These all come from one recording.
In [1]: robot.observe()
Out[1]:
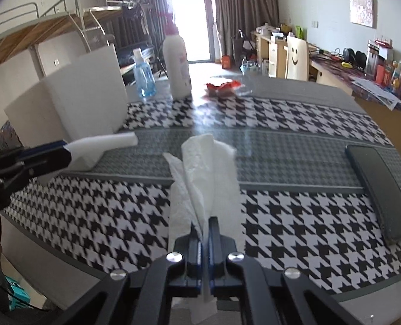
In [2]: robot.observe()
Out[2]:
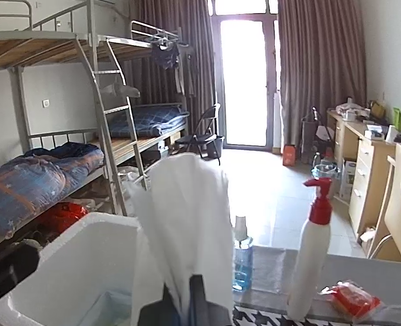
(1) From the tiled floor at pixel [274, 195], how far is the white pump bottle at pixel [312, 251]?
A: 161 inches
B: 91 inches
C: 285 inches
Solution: B: 91 inches
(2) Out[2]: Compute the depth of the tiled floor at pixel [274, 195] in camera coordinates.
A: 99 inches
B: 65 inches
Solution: A: 99 inches
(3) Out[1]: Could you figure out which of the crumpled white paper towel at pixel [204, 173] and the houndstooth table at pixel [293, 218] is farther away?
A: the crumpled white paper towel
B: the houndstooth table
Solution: B: the houndstooth table
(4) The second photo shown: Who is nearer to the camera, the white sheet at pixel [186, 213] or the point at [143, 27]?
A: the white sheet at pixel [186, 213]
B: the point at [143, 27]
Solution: A: the white sheet at pixel [186, 213]
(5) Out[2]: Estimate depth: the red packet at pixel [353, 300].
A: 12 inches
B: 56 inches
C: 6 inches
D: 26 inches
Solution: A: 12 inches
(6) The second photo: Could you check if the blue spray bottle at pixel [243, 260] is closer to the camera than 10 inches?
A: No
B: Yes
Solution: A: No
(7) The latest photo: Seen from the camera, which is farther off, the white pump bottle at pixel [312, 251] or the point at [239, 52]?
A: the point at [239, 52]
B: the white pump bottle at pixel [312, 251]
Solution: A: the point at [239, 52]
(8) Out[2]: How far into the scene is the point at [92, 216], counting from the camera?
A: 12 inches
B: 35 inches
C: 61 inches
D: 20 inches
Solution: A: 12 inches
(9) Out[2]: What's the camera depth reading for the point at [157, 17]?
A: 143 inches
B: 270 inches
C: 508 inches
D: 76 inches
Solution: A: 143 inches
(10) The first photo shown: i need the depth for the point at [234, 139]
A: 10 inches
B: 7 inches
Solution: A: 10 inches
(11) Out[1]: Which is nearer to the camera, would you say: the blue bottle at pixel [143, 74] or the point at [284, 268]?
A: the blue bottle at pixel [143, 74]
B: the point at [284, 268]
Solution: B: the point at [284, 268]
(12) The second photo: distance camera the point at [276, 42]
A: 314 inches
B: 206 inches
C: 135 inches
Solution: C: 135 inches
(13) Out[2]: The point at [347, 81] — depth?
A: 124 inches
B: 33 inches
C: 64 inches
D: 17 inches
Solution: A: 124 inches
